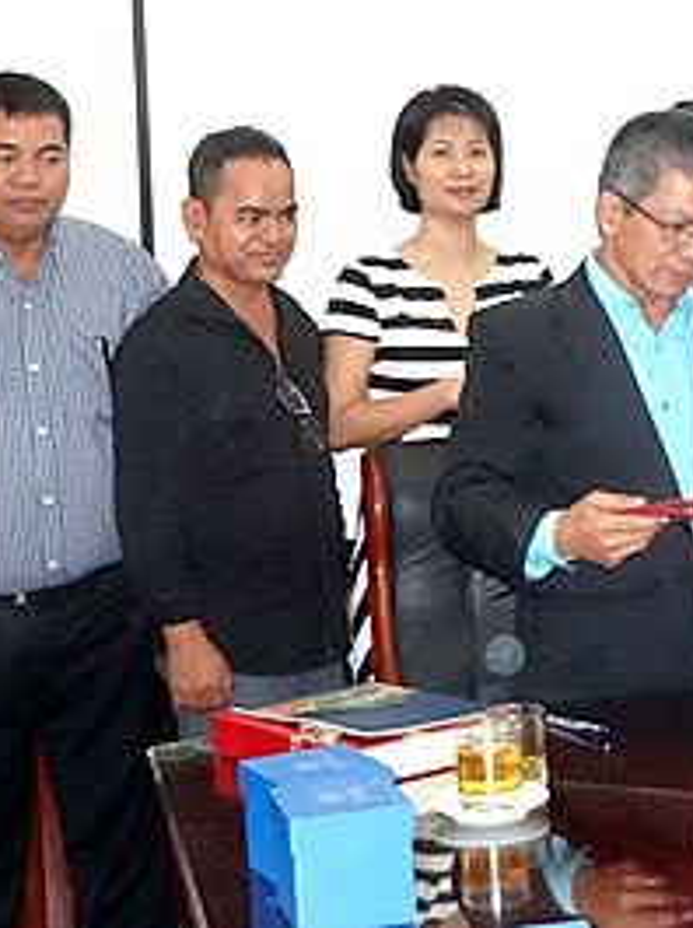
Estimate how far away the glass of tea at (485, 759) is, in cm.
232.2
